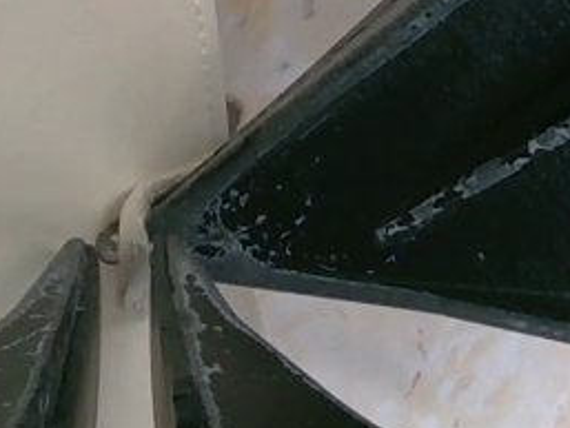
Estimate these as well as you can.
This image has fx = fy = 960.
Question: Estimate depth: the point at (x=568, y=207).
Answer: Around 5.2 in.

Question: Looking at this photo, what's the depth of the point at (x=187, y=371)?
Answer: Around 3.7 in.

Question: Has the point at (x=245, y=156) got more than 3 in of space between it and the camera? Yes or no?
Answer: Yes.

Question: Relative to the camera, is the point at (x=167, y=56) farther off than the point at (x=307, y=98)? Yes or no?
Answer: Yes.

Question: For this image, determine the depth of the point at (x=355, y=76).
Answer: Around 5.1 in.

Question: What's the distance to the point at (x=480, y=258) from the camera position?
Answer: Around 5.5 in.

